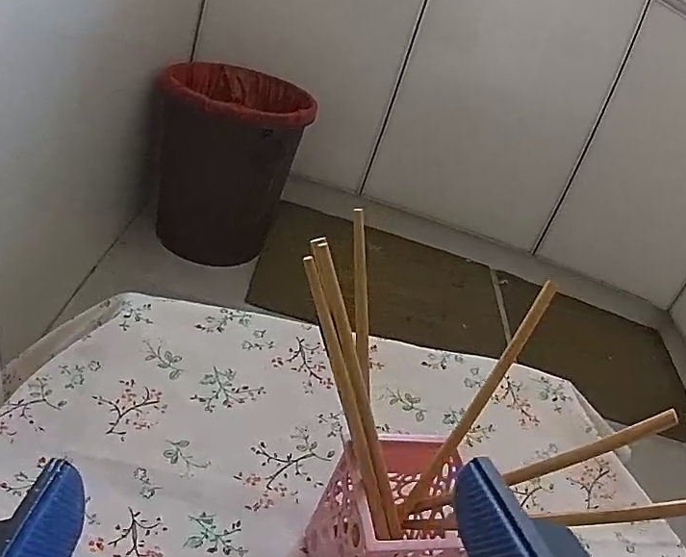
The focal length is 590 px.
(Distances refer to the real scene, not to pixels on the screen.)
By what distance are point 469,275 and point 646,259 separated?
1.414ft

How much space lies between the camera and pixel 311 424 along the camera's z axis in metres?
0.45

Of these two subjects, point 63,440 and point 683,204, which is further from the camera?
point 683,204

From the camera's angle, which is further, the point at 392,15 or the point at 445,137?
the point at 445,137

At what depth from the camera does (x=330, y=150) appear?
1.19 m

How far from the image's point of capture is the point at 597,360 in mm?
1176

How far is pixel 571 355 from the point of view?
1155mm

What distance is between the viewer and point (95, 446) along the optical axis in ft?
1.22

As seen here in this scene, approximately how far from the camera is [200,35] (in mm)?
1065

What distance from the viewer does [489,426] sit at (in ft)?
1.64

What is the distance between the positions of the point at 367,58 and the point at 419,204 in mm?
328

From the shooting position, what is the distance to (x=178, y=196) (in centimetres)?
96.4

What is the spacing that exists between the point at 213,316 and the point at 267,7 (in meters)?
0.75

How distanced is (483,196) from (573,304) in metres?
0.35

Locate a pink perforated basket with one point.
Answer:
[383,535]

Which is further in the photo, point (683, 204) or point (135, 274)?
point (683, 204)

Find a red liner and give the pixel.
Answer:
(241, 89)

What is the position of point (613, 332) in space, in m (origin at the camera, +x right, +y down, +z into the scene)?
(0.637, 0.116, 1.289)

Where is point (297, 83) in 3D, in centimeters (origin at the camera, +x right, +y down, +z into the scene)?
(-8.1, -38.0, 111.0)
